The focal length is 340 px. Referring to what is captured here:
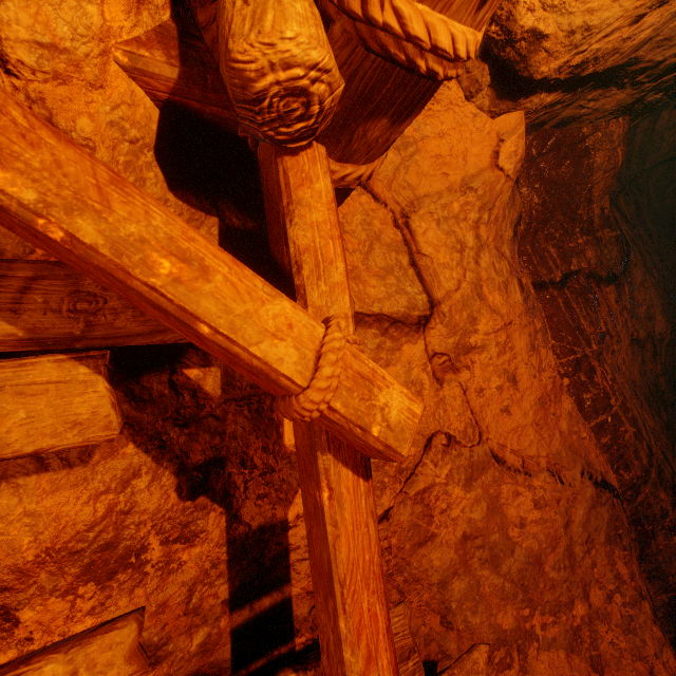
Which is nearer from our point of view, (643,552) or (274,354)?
(274,354)

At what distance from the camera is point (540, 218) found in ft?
8.39

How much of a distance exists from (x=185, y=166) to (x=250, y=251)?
42 cm

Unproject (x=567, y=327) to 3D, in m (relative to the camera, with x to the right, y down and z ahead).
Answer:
(1.71, -0.07, 2.51)

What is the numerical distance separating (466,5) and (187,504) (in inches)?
70.8

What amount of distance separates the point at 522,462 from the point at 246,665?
72.2 inches

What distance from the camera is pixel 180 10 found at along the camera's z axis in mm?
1036

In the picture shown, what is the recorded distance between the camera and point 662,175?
3.63 meters

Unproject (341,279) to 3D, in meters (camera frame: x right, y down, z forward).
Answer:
(0.01, -0.19, 1.07)

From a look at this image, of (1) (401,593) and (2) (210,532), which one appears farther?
(1) (401,593)

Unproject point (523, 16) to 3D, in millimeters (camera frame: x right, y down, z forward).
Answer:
(836, -1450, 1523)

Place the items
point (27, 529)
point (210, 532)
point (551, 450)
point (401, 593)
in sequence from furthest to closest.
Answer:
1. point (551, 450)
2. point (401, 593)
3. point (210, 532)
4. point (27, 529)

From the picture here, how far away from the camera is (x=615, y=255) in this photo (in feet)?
9.43

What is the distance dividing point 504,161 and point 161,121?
1.80 metres

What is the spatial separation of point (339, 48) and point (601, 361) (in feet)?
9.08

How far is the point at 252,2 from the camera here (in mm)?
779

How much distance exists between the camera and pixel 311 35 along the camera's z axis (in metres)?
0.78

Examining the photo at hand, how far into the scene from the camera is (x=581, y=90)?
1979 mm

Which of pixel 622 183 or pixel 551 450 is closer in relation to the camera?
pixel 551 450

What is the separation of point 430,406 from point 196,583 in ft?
4.52

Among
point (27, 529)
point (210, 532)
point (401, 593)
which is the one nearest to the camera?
point (27, 529)

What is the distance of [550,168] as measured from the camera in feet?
8.23

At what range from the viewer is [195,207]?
54.2 inches
